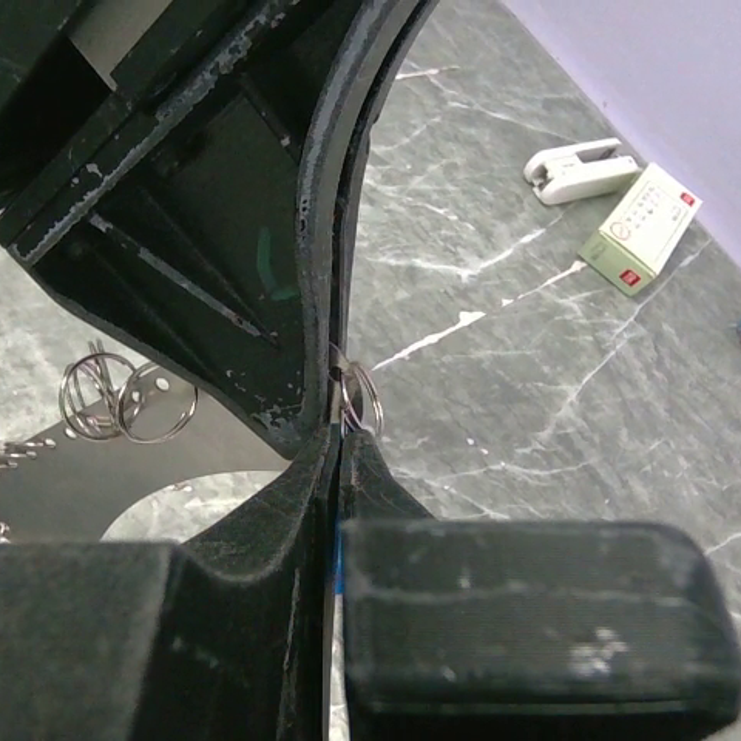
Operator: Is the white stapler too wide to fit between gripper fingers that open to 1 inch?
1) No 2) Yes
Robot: 2) Yes
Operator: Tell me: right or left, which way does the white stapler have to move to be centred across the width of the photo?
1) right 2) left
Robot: 2) left
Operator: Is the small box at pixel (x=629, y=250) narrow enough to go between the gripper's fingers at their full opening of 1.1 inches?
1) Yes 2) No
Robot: 2) No
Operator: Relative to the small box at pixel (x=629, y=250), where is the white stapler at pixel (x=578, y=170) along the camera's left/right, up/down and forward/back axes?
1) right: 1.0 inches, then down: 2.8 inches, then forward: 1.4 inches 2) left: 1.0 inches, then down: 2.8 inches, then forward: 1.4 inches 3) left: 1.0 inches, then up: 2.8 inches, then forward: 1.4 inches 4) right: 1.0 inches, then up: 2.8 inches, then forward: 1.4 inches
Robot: 3) left: 1.0 inches, then up: 2.8 inches, then forward: 1.4 inches
